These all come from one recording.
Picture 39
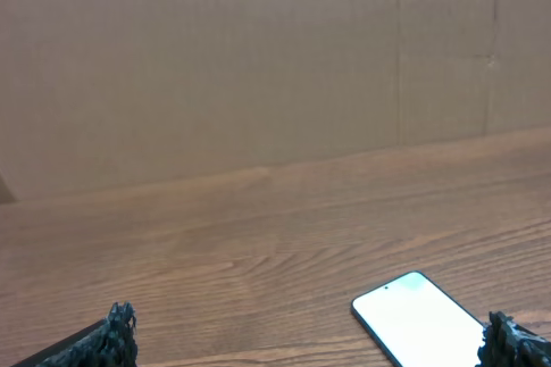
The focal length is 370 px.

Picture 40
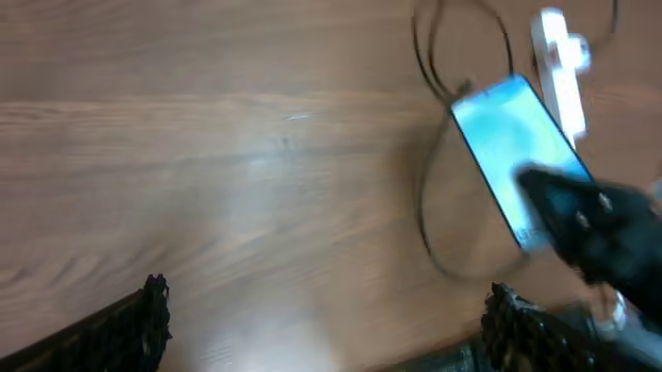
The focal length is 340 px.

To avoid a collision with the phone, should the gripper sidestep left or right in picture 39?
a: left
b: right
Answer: a
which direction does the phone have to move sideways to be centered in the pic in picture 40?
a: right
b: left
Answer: b
